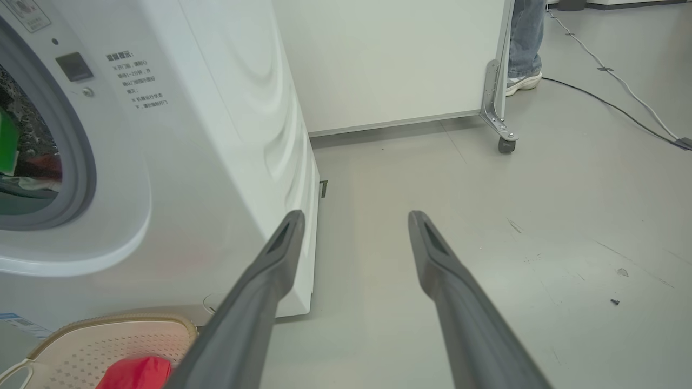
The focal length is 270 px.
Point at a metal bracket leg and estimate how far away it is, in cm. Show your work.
Position in the image: (488, 115)
Endpoints: (485, 73), (502, 139)
Apparent size = √((502 − 485)² + (139 − 73)²) = 68 px
Physical size ≈ 20.4 cm
Depth = focal length × physical size ÷ apparent size = 270 × 20.4 ÷ 68 = 81.0 cm
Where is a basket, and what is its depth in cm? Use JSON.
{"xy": [68, 362], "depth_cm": 39.5}
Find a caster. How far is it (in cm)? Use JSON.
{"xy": [505, 145], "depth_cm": 77.5}
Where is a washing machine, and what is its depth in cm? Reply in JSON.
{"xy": [162, 176], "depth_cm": 26.4}
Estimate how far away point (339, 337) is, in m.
0.471
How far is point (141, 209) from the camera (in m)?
0.311
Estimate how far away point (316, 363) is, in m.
0.444
